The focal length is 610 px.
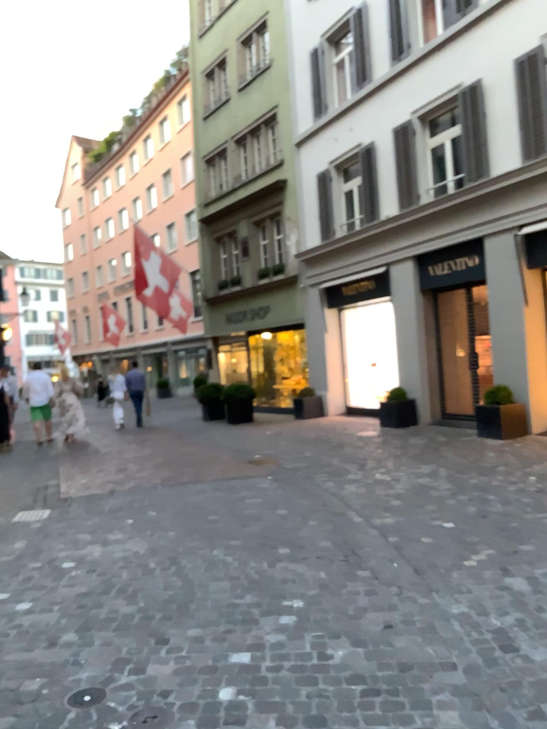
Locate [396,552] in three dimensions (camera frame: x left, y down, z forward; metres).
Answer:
(-0.84, 1.33, 4.17)

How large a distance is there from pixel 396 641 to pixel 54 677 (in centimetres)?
156

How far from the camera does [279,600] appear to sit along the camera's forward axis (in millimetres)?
3432

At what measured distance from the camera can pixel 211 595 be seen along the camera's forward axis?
11.7 ft

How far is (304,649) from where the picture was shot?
2.86 m

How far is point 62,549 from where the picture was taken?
4.59 meters

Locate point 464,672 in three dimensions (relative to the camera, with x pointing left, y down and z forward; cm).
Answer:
(-81, 133, 259)

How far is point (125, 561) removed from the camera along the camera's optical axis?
14.0 ft

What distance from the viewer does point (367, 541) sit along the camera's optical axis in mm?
4461

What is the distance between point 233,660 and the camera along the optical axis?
278 cm

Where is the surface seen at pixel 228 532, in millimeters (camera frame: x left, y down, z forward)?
(350, 1391, 4855)

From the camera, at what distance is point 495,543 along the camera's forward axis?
4.20m

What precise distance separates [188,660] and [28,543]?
2485mm

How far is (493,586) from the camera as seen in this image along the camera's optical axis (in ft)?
11.4
